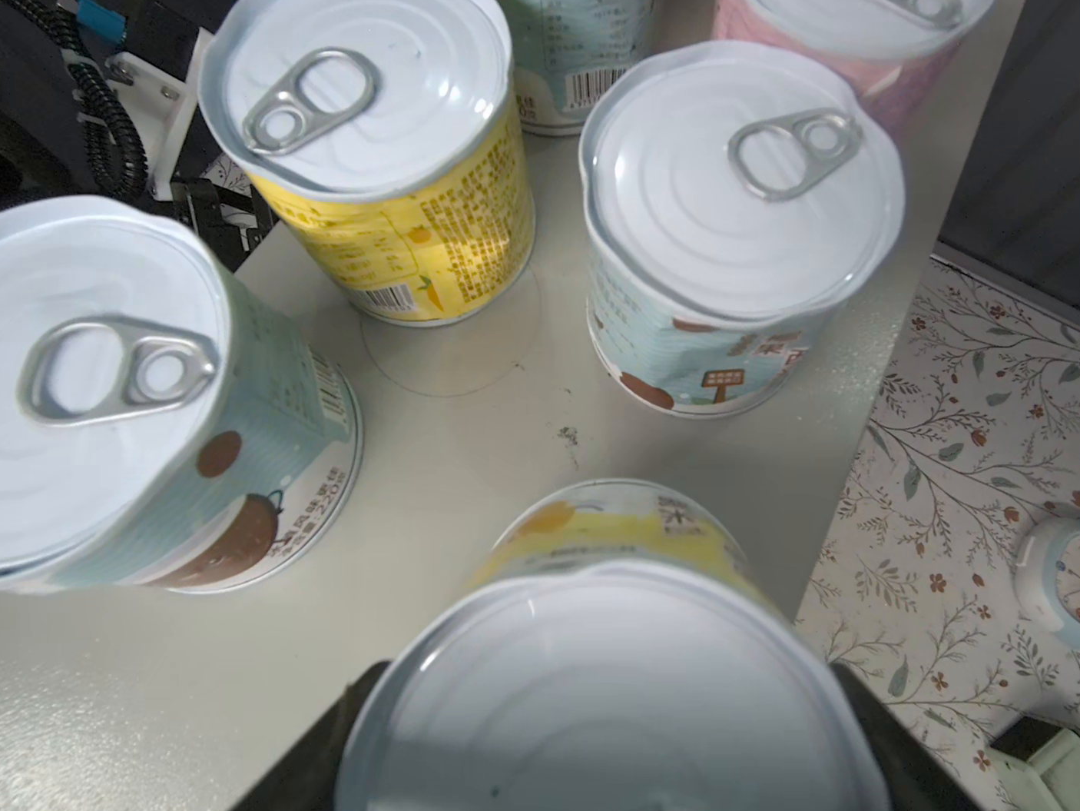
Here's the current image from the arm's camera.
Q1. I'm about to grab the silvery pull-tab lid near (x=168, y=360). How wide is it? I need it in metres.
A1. I'd put it at 0.020 metres.

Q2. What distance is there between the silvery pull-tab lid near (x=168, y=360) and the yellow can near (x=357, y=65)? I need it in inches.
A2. Roughly 3.1 inches in a straight line.

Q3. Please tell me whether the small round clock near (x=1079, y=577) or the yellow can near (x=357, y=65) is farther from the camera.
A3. The small round clock, by depth.

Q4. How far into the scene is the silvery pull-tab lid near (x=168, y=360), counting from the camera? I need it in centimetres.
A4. 10.1 centimetres.

